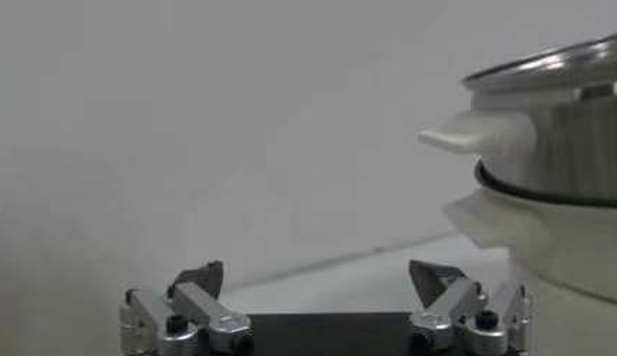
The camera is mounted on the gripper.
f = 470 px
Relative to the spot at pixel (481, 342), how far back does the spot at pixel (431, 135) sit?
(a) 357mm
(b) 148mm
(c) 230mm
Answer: (b)
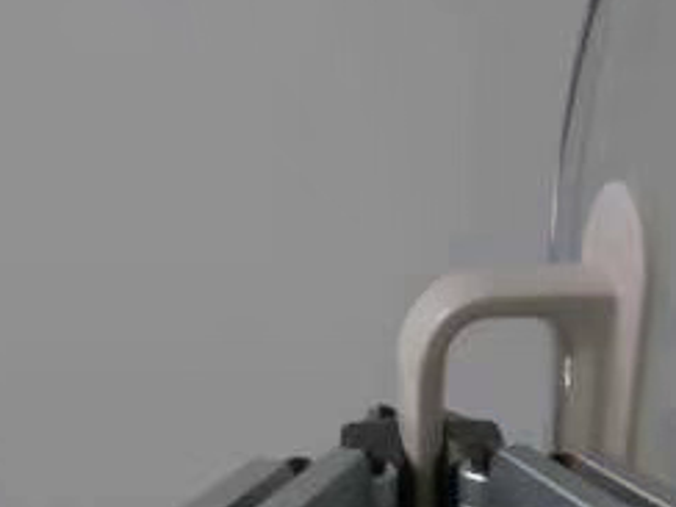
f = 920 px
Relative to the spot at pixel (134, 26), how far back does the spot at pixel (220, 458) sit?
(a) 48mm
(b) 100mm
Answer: (b)
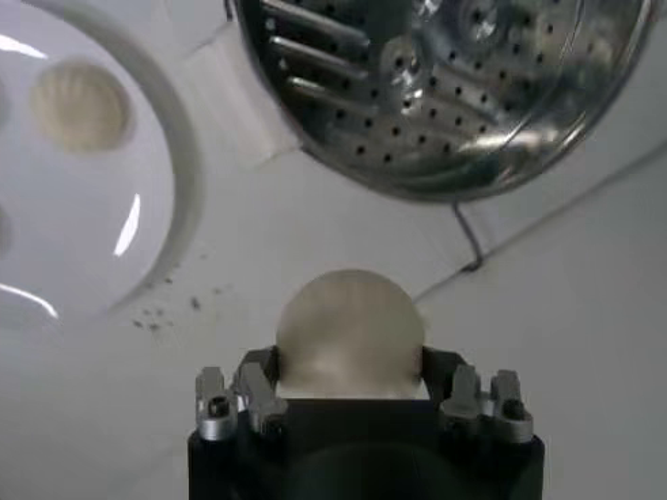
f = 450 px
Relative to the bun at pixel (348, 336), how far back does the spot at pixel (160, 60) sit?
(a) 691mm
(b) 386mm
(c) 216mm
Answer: (c)
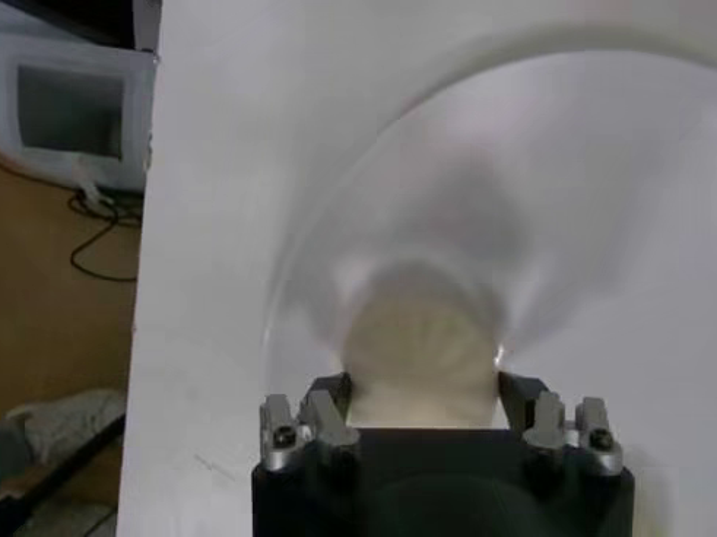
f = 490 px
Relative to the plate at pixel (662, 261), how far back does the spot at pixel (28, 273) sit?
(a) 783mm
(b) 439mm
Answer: (a)
